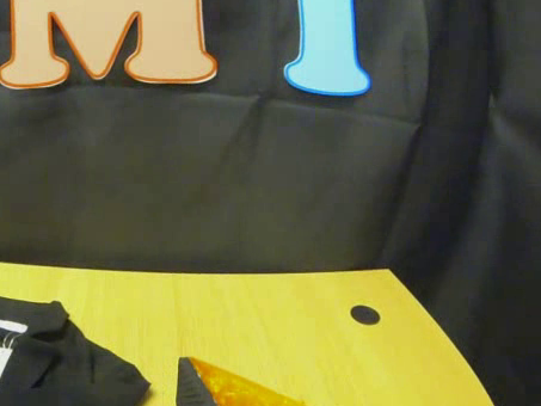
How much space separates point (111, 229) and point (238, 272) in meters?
0.265

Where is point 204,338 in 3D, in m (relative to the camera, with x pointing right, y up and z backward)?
(-0.079, -0.209, -0.512)

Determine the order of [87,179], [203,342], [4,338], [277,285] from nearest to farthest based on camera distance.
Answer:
[4,338], [203,342], [87,179], [277,285]

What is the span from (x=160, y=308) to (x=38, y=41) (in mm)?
517

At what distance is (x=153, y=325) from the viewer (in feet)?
1.685

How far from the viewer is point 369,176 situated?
75.8 centimetres

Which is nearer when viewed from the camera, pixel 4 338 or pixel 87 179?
pixel 4 338

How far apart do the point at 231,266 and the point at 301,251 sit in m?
0.145

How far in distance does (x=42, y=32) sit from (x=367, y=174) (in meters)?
0.631

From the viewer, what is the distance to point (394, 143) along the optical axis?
2.454 ft

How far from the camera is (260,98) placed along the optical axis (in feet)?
2.154

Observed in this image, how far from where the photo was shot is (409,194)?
80.1cm

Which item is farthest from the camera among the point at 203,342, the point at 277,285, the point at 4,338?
the point at 277,285

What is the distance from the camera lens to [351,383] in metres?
0.480

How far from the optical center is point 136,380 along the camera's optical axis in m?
0.382

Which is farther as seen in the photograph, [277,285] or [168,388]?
[277,285]

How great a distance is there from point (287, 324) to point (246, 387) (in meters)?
0.485

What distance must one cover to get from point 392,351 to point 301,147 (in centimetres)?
40.8

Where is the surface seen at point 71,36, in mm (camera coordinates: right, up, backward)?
(-279, 309, -515)

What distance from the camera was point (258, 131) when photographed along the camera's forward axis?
2.215 feet

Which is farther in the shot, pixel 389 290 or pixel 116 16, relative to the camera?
pixel 389 290

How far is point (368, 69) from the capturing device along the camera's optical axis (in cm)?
68.3

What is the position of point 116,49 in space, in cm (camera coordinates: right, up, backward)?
(-21.7, 28.2, -55.2)
